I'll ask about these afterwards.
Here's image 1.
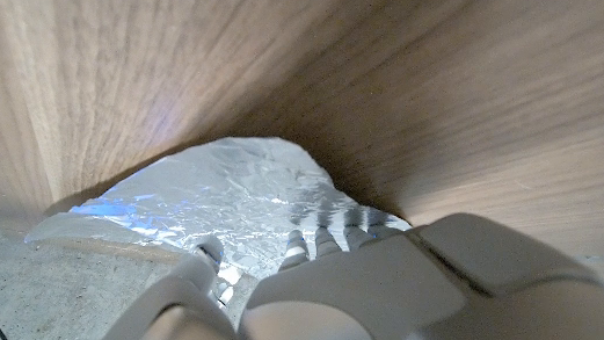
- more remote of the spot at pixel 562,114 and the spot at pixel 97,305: The spot at pixel 97,305
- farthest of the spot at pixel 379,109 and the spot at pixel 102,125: The spot at pixel 102,125
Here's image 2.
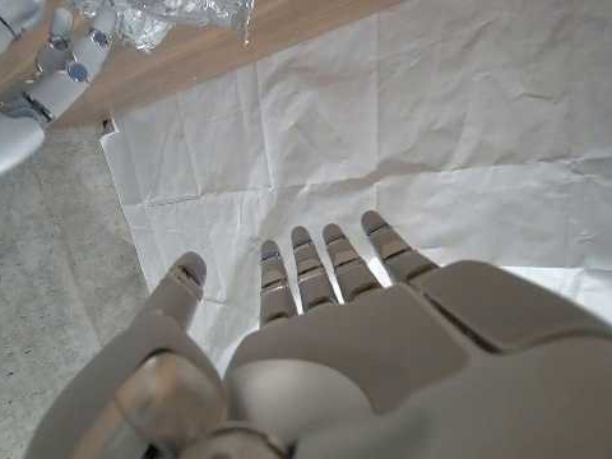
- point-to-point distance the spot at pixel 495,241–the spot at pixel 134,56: 59.7 centimeters
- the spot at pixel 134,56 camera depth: 42.8 centimeters
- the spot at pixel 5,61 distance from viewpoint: 34.6 centimeters
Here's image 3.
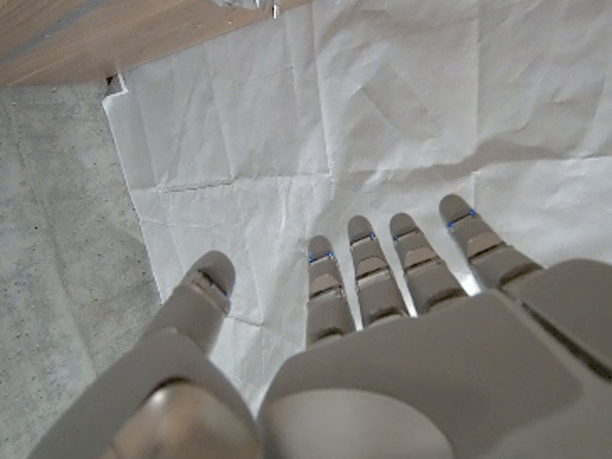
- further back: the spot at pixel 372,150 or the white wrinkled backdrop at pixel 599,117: The spot at pixel 372,150
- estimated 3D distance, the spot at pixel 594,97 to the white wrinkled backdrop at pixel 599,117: 1.8 centimeters
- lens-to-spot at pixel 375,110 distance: 52.9 centimeters
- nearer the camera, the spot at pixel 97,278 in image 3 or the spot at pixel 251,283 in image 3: The spot at pixel 251,283 in image 3
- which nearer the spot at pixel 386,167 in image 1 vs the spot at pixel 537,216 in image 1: The spot at pixel 386,167 in image 1
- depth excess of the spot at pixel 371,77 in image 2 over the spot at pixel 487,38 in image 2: 6.9 centimeters
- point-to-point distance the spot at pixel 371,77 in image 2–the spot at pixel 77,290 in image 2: 95.9 centimeters
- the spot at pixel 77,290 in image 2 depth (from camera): 79.5 centimeters
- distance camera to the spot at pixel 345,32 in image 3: 54.3 centimeters
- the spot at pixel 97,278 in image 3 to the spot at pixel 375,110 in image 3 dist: 79.4 centimeters
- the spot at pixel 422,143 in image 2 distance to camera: 46.5 centimeters
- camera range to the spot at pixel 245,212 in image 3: 76.9 centimeters
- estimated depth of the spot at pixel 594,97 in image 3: 37.1 centimeters
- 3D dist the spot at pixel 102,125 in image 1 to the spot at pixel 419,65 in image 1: 12.5 centimeters
